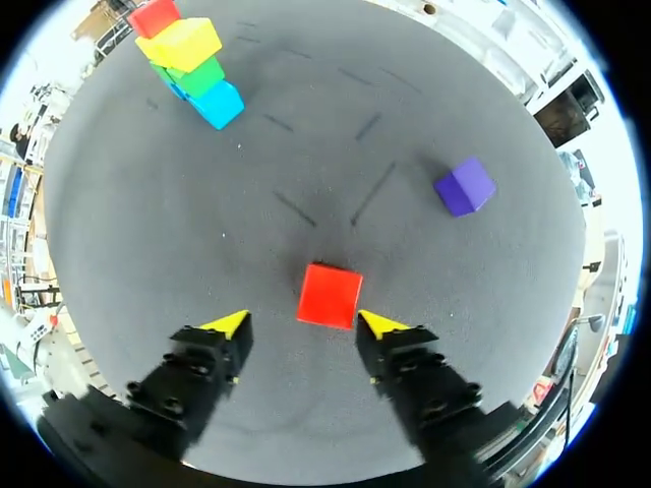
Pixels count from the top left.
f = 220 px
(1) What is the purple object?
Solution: It is a purple cube-shaped block.
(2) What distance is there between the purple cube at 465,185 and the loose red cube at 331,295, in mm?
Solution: 106 mm
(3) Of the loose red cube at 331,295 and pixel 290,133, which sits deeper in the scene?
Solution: Pixel 290,133
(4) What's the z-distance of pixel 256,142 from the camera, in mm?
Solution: 147 mm
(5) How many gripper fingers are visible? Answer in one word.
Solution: Two
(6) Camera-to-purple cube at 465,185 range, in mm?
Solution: 107 mm
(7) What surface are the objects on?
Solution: A dark grey tabletop
